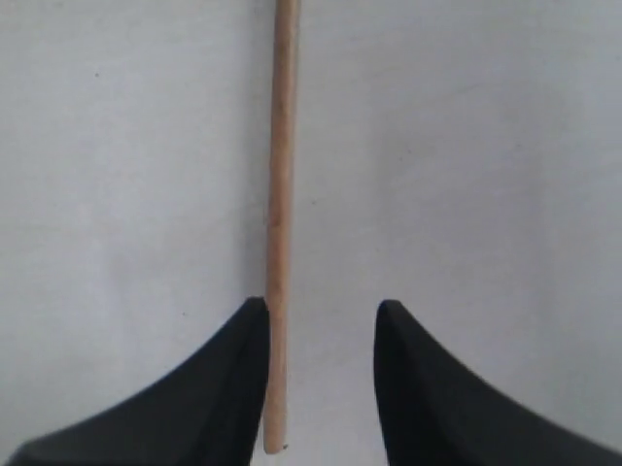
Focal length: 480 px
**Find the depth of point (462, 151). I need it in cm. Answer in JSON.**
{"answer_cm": 15.8}

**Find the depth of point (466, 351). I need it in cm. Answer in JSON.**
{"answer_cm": 16.7}

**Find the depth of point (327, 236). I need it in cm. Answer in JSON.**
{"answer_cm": 15.7}

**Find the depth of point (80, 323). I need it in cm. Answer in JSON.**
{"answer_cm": 15.3}

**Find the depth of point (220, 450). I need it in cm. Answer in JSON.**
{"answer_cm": 6.5}

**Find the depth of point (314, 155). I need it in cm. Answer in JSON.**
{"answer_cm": 15.4}

